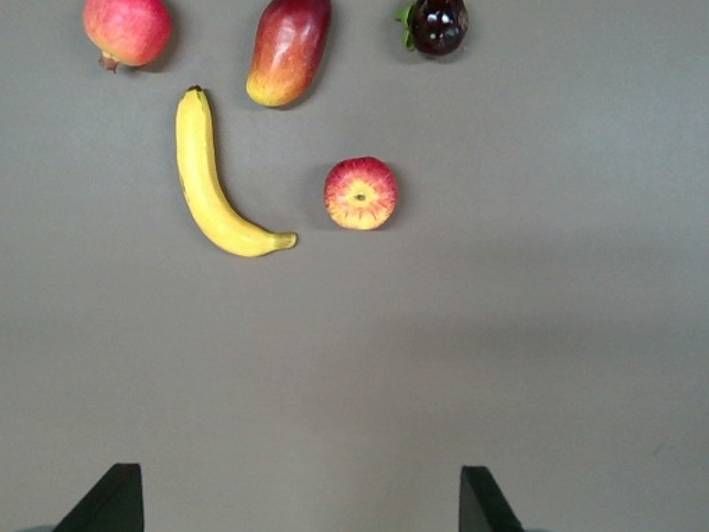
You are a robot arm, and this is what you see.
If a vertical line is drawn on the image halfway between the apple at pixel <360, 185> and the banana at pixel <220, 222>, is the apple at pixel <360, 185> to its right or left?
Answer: right
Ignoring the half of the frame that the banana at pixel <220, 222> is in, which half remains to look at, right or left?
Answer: right
